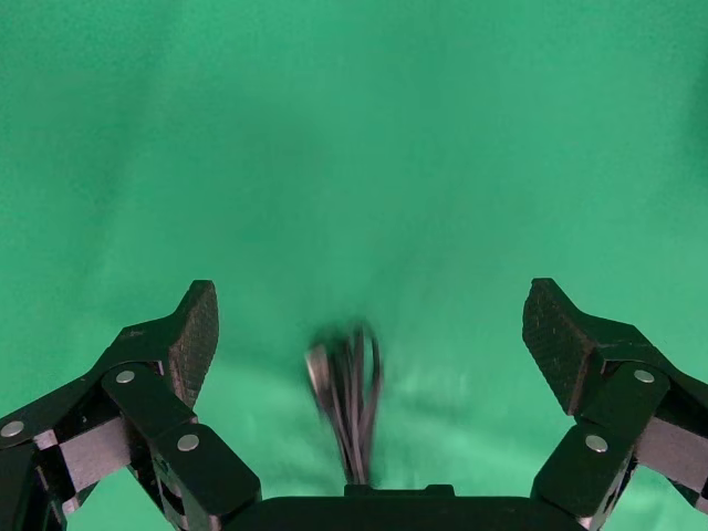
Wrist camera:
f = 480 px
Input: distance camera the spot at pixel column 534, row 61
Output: 9.4 in
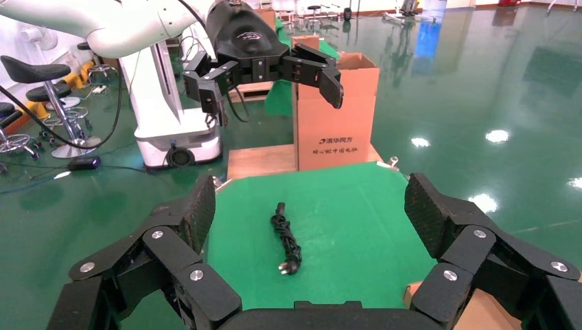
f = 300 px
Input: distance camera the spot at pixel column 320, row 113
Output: 53.9 in
